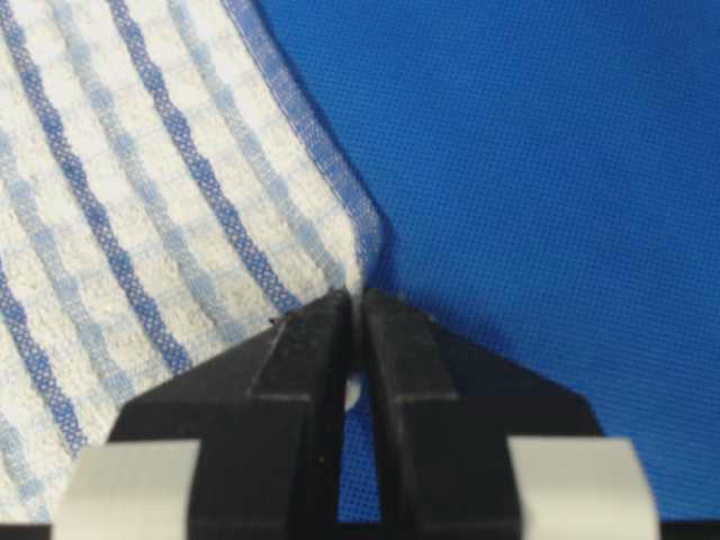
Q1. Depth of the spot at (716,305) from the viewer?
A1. 154mm

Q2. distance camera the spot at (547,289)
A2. 153mm

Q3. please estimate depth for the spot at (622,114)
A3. 159mm

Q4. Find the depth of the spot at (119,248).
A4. 146mm

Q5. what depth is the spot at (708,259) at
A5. 155mm

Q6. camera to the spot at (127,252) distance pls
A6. 145mm

